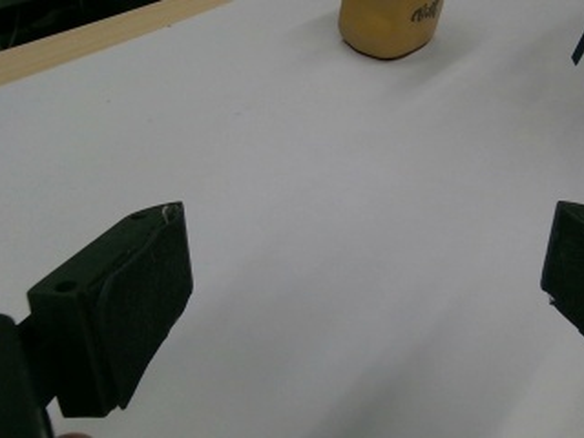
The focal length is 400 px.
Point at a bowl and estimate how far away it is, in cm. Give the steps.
Pixel: (391, 24)
Edge pixels: (340, 30), (435, 30)
Span in the image = 435 − 340 = 95 px
Physical span ≈ 7.5 cm
Depth = focal length × physical span / span in the image = 400 × 7.5 / 95 = 31.6 cm
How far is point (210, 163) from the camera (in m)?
0.234
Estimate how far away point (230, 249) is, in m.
0.196
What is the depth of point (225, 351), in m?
0.163
